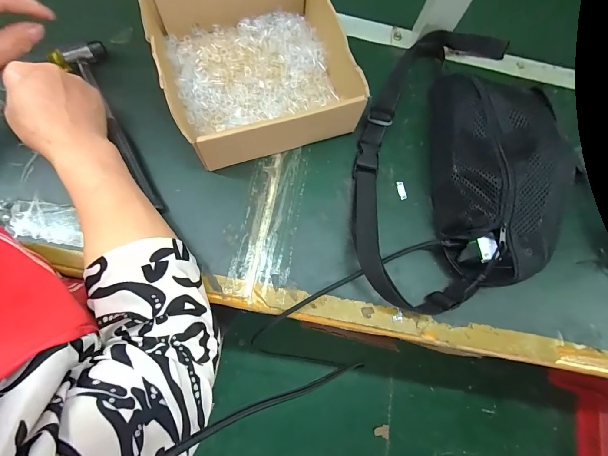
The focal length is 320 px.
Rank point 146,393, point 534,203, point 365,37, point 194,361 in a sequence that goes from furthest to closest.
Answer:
point 365,37
point 534,203
point 194,361
point 146,393

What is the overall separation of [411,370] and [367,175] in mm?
808

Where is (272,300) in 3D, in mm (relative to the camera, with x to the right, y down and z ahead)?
(-35, 80, 352)

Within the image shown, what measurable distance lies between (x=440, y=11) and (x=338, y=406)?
3.185 ft

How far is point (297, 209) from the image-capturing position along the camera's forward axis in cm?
38.1

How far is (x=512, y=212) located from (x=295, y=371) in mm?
769

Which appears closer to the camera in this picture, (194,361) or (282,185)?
(194,361)

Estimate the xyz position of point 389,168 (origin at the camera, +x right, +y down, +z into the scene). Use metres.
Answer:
(0.110, -0.076, 0.404)

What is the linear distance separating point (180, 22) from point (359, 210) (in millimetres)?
323

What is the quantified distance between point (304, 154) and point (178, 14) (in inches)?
8.96

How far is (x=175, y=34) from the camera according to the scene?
0.402m

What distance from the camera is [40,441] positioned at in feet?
0.546

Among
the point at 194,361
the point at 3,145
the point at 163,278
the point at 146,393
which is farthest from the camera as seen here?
the point at 3,145

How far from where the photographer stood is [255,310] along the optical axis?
35.0 centimetres

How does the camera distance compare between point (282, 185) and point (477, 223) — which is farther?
point (282, 185)

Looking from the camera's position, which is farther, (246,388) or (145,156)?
(246,388)

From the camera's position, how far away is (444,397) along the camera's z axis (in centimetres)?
95.5

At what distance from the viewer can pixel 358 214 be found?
0.384 m

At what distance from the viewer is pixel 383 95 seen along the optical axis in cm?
41.0

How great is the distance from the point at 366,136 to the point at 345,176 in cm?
6.2

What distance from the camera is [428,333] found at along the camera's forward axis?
0.354 m

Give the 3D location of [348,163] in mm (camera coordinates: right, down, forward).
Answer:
(56, -82, 400)

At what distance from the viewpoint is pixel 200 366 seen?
0.254 m
